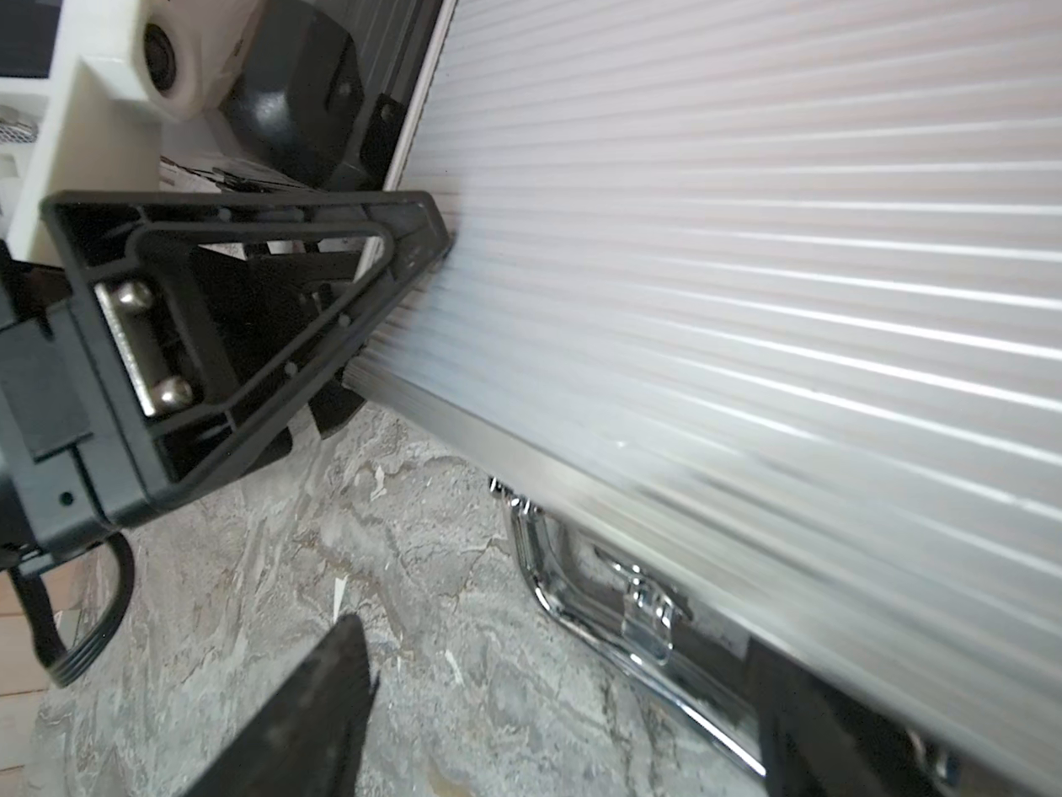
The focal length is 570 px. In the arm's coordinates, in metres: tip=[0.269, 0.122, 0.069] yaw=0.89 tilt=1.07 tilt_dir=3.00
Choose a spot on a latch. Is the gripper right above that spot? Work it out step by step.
Latch: at (651, 614)
Where the gripper would land: (570, 649)
Gap right in the picture ≈ -0.024 m (measured parallel to the ground, though from here the point appears right of the landing spot)
Gap up in the picture ≈ 0.003 m
Picture right, in the arm's axes = (cos(yaw), sin(yaw)) = (cos(0.89), sin(0.89)) = (0.629, 0.777)
Picture up, in the arm's axes = (-sin(yaw), cos(yaw)) = (-0.777, 0.629)
Move = gap right × picture right + gap up × picture up = -0.024 × (0.629, 0.777) + 0.003 × (-0.777, 0.629) = (-0.017, -0.017) m
New position = tip + move = (0.269, 0.122) + (-0.017, -0.017) = (0.252, 0.105) m
Length of the move = √((-0.017)² + (-0.017)²) = 0.024 m
Lined up (within 0.02 m)? 0.024 ≥ 0.02, so no
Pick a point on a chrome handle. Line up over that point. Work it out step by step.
Chrome handle: at (575, 614)
Where the gripper would land: (570, 649)
Gap right in the picture ≈ -0.051 m
Gap up in the picture ≈ 0.001 m
Picture right, in the arm's axes = (cos(yaw), sin(yaw)) = (cos(0.89), sin(0.89)) = (0.629, 0.777)
Picture up, in the arm's axes = (-sin(yaw), cos(yaw)) = (-0.777, 0.629)
Move = gap right × picture right + gap up × picture up = -0.051 × (0.629, 0.777) + 0.001 × (-0.777, 0.629) = (-0.033, -0.039) m
New position = tip + move = (0.269, 0.122) + (-0.033, -0.039) = (0.236, 0.083) m
Length of the move = √((-0.033)² + (-0.039)²) = 0.051 m
Lined up before the move (within 0.02 m)? 0.051 ≥ 0.02, so no
